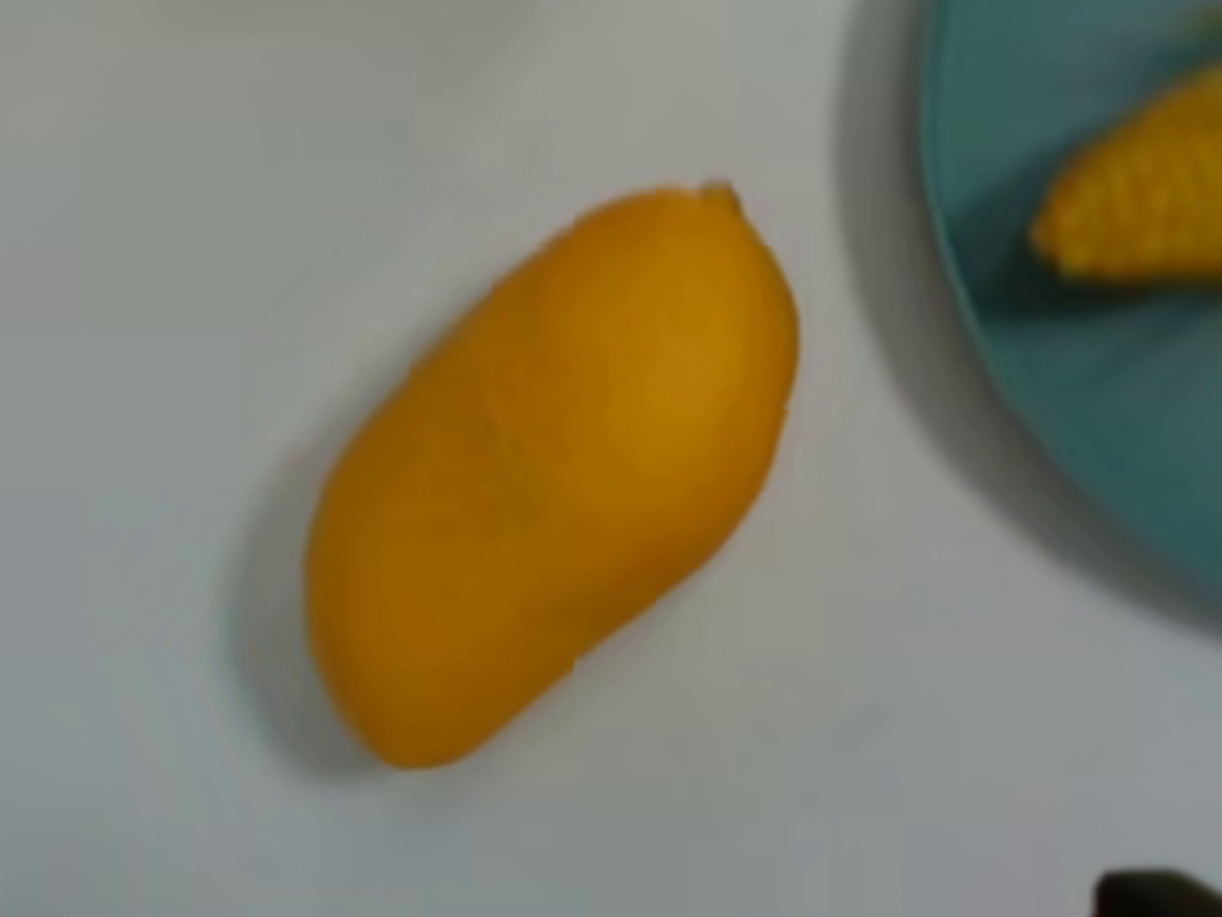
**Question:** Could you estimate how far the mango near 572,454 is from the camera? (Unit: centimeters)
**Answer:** roughly 29 cm

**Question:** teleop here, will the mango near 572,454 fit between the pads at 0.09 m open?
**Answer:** yes

